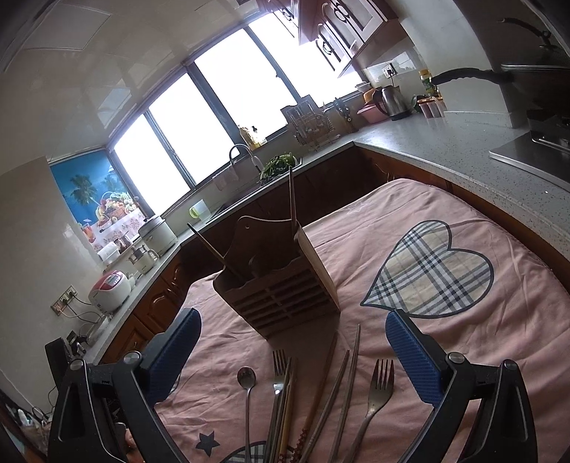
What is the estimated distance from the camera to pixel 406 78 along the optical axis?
40.42 inches

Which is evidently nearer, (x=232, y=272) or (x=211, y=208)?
(x=232, y=272)

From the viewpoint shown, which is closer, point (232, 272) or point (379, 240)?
point (232, 272)

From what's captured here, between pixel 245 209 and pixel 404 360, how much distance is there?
141.9 cm

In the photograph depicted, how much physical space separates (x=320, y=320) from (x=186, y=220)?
2.094 m

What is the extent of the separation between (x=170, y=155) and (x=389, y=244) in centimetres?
228.7

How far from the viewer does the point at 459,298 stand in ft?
0.667

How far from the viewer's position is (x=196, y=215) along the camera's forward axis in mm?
1817

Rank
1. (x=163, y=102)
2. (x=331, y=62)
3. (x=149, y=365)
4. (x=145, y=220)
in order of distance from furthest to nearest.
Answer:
(x=145, y=220)
(x=163, y=102)
(x=331, y=62)
(x=149, y=365)

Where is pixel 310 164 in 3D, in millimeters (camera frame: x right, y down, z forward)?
(150, -398, 1300)

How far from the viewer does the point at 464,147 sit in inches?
15.68

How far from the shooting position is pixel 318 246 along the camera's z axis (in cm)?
52.2

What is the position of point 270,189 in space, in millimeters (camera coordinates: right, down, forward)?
(-88, -255, 1377)

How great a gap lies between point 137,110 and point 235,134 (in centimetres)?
118.7

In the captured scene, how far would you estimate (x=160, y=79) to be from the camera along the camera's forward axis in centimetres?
163.5

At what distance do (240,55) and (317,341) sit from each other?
7.513 ft

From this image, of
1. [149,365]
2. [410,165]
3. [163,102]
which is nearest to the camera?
[149,365]

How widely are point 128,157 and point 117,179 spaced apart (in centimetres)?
27.1

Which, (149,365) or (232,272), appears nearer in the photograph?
(149,365)

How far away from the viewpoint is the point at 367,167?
4.016 ft

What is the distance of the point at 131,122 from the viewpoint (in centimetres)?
185.0

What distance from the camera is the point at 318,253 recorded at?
49.5 centimetres

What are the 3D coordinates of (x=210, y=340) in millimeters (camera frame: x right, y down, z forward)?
(-160, 228, 424)
